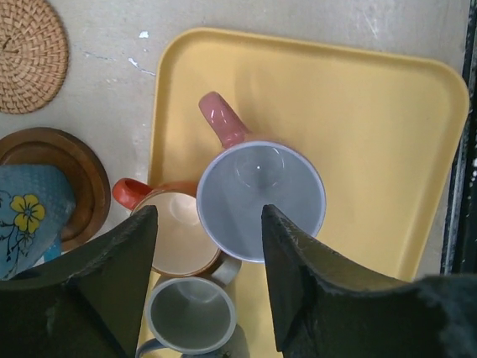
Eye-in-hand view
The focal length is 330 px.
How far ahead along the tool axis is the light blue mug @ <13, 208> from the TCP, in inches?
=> 1.0 in
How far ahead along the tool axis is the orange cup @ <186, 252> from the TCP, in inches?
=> 1.1 in
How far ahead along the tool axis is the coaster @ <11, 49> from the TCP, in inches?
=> 6.0 in
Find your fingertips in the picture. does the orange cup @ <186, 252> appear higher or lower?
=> lower
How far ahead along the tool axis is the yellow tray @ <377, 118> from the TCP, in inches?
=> 4.0 in
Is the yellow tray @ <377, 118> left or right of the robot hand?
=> right
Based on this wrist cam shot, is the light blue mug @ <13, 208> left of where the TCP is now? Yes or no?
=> yes
